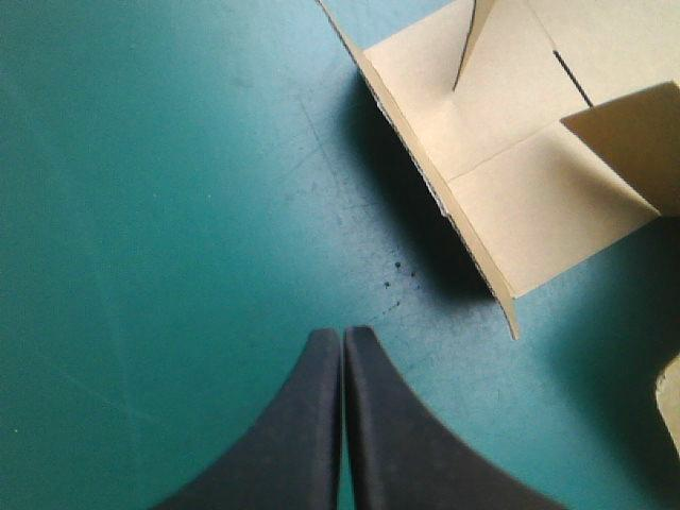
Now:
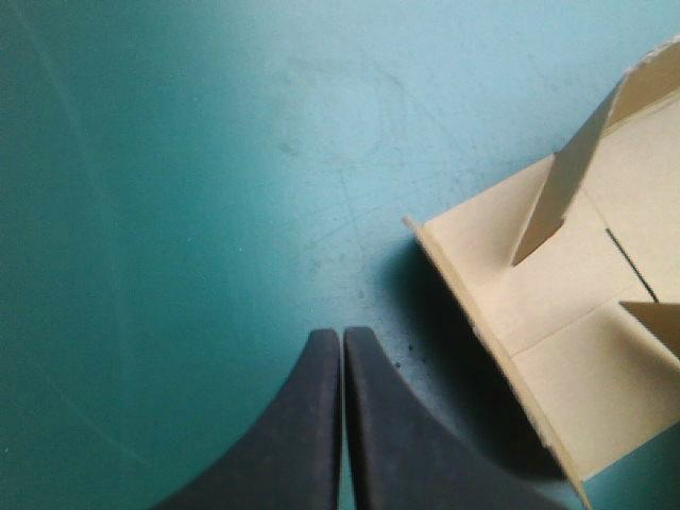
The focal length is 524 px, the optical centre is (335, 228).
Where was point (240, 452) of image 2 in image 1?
on the gripper
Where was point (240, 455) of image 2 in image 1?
on the gripper
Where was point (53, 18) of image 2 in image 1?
out of view
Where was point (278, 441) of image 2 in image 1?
on the gripper
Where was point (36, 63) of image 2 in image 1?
out of view
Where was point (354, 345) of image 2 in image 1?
on the gripper
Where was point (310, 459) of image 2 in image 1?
on the gripper
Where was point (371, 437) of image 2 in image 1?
on the gripper
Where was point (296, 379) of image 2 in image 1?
on the gripper
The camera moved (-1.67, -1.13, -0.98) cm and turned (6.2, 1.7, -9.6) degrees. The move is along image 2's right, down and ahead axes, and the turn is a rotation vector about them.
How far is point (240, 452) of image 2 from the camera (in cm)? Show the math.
In image 1: it moves with the camera, so can't triangulate
Estimated depth: about 7.2 cm
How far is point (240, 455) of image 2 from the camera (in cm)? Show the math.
In image 1: it moves with the camera, so can't triangulate
Estimated depth: about 7.1 cm
